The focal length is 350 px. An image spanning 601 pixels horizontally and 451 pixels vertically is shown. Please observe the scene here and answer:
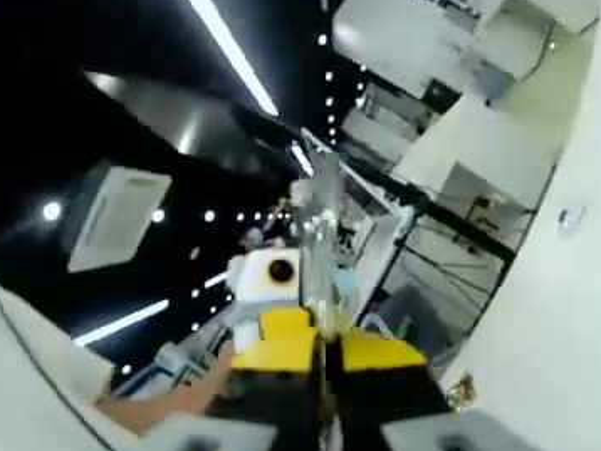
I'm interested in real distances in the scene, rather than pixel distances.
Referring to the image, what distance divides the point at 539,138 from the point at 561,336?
239.6cm

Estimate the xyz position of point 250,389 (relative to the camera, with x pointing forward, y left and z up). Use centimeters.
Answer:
(7.7, 1.2, -3.9)

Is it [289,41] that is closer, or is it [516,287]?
[516,287]

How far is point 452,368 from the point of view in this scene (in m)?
0.50

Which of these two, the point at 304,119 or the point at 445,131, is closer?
the point at 445,131

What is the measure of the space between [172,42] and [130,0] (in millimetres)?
619

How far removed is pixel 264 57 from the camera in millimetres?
3719

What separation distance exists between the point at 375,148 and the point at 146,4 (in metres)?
3.75

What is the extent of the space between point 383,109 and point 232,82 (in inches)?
93.32

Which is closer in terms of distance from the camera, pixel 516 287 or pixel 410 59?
pixel 516 287

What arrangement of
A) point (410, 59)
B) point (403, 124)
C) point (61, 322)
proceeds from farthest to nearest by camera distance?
1. point (403, 124)
2. point (410, 59)
3. point (61, 322)

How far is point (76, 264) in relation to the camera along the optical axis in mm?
2362

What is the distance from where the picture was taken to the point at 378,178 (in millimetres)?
788

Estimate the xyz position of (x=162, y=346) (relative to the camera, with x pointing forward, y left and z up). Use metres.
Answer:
(5.393, 2.340, -2.098)

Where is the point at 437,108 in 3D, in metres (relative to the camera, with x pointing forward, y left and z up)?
(4.186, -1.799, 1.519)

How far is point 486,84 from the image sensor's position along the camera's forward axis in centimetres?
345.5

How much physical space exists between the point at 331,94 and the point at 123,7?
12.906 feet

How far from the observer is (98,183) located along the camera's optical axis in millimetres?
2254

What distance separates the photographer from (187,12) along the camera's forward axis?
2262mm

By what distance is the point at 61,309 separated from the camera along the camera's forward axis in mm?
2928

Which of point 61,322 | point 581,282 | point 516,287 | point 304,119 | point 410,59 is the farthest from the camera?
point 304,119

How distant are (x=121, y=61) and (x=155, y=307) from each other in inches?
141.08

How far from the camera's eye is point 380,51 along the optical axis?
13.323ft
